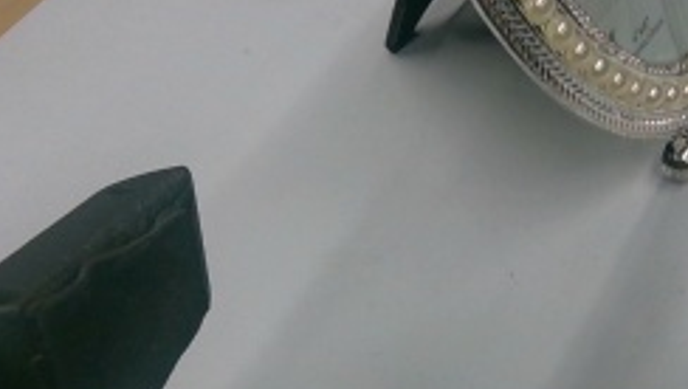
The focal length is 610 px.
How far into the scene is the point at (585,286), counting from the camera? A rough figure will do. The range from the camera to the point at (585,286) is 6 inches.
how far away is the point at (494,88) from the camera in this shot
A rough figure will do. The z-distance from the camera to the point at (494,88) is 8 inches.
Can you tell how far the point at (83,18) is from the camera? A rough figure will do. The distance between the lens and the point at (83,18) is 13 inches.
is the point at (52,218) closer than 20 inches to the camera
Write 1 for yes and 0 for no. 1
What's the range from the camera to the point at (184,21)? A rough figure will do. The distance from the camera to the point at (184,21) is 12 inches.
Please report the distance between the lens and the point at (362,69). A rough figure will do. The camera sees the point at (362,69) at a depth of 9 inches.
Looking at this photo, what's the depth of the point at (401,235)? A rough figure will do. The range from the camera to the point at (401,235) is 7 inches.
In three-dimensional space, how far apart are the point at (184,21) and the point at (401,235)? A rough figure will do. The point at (184,21) and the point at (401,235) are 7 inches apart.
